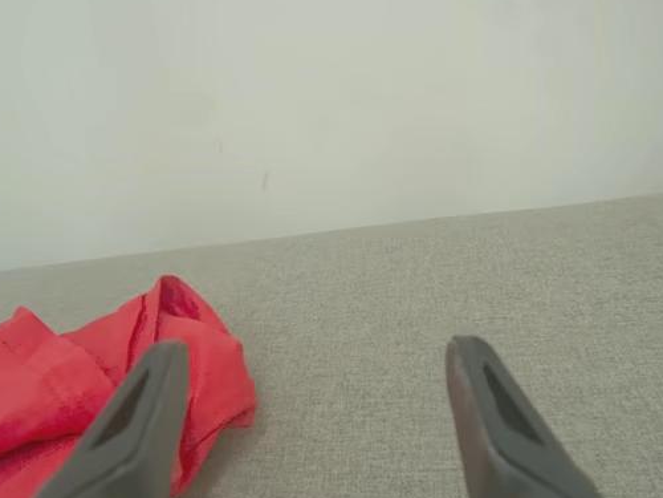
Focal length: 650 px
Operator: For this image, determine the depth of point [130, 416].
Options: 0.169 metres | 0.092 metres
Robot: 0.092 metres
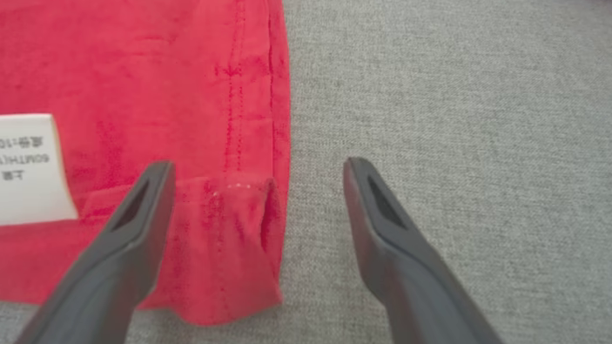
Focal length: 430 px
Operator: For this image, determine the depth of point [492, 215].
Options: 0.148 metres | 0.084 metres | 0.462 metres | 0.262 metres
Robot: 0.148 metres
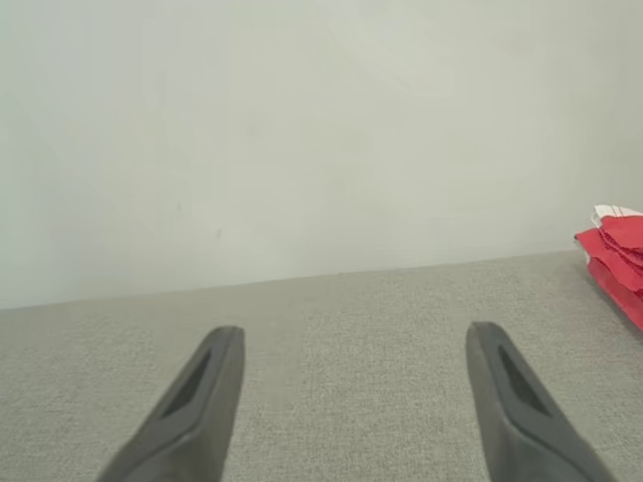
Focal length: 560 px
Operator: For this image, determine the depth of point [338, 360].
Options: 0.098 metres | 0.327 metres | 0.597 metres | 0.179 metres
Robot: 0.327 metres
